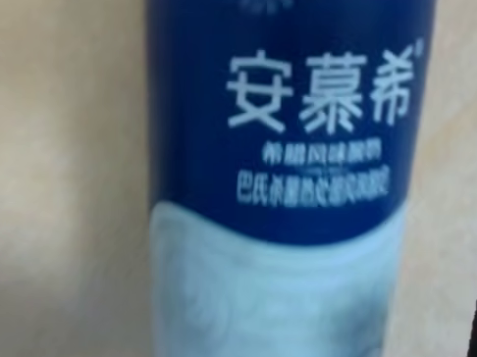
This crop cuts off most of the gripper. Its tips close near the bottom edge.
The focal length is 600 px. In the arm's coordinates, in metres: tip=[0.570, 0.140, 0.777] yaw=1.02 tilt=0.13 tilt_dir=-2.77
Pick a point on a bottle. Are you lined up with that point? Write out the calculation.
Bottle: at (288, 75)
Going straight down, the gripper lands at: (225, 346)
Offset right in the image ≈ 0.010 m
Offset up in the image ≈ 0.056 m
Image right, in the arm's axes = (cos(yaw), sin(yaw)) = (cos(1.02), sin(1.02)) = (0.523, 0.852)
Image up, in the arm's axes = (-sin(yaw), cos(yaw)) = (-0.852, 0.523)
Move = offset right × image right + offset up × image up = 0.010 × (0.523, 0.852) + 0.056 × (-0.852, 0.523) = (-0.042, 0.038) m
Target = tip + move = (0.570, 0.140) + (-0.042, 0.038) = (0.528, 0.178) m
Distance to move = √((-0.042)² + 0.038²) = 0.057 m
Lined up (within 0.02 m)? 0.057 ≥ 0.02, so no
